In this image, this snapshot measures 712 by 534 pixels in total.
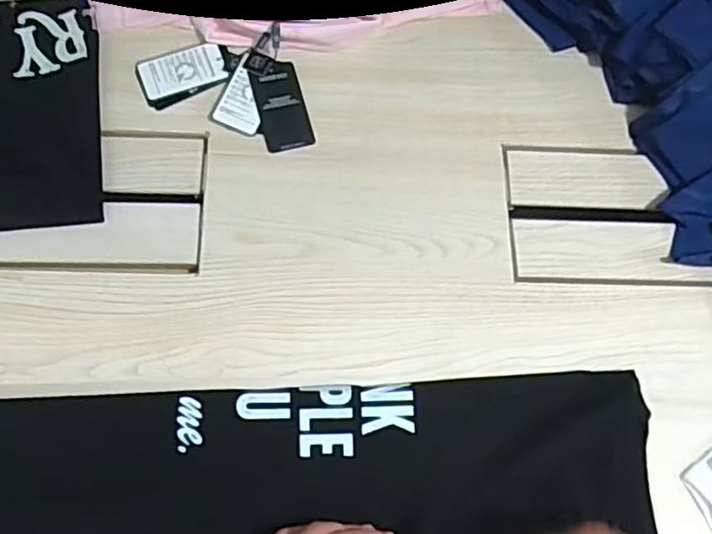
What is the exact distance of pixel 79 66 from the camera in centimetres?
63.7

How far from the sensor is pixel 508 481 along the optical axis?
1.828 feet

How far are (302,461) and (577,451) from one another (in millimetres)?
238

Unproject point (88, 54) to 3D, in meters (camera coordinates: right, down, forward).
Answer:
(-0.269, -0.214, 0.640)

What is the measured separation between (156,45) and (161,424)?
1.277 ft

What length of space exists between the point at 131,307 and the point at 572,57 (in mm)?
537

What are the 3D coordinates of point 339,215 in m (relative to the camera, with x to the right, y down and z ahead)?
(-0.017, -0.051, 0.641)

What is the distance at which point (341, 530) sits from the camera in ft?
1.700

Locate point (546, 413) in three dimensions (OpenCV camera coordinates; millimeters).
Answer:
(166, 129, 577)

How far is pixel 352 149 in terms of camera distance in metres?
0.665

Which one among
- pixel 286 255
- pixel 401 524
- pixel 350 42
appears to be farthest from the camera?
pixel 350 42

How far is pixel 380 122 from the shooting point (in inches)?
26.64

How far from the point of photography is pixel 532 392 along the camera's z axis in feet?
1.909

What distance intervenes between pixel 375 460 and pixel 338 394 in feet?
0.209

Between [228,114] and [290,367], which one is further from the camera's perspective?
[228,114]

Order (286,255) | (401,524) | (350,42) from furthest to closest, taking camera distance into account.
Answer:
(350,42), (286,255), (401,524)

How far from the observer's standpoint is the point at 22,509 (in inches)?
20.58

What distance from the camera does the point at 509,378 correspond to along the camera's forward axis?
0.585 m

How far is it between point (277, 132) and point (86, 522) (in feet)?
1.311

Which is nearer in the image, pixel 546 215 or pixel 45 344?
pixel 45 344

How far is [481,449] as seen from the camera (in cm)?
56.5

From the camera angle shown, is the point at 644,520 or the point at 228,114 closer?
the point at 644,520

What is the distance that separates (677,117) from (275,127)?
0.404 meters
